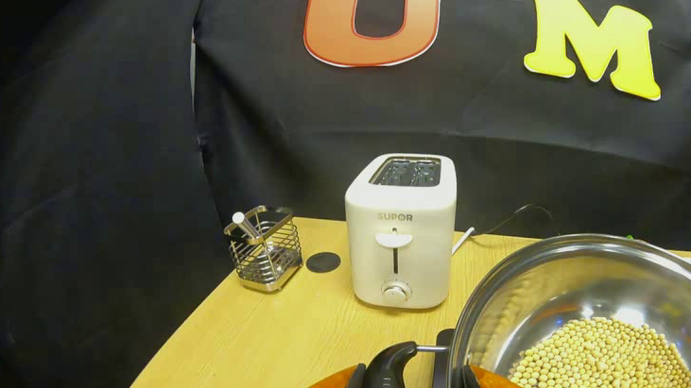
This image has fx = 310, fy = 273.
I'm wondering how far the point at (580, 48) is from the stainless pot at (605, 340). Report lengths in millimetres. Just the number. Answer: 600
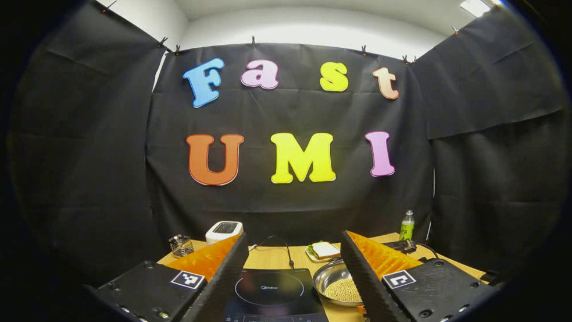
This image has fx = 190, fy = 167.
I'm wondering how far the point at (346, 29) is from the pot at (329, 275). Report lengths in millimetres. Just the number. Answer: 1791
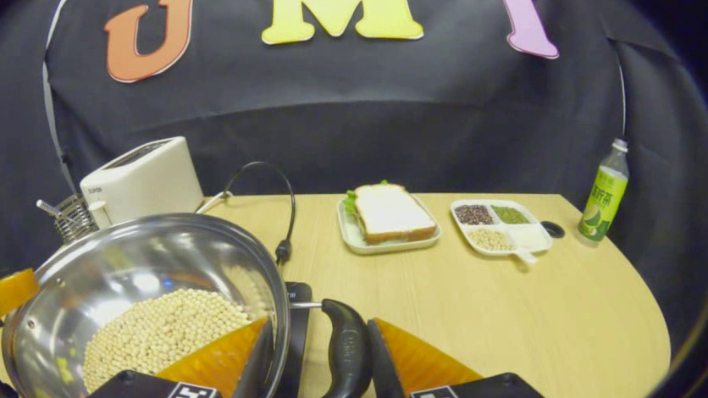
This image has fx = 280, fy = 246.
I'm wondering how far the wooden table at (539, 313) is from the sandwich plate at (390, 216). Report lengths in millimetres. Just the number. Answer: 264
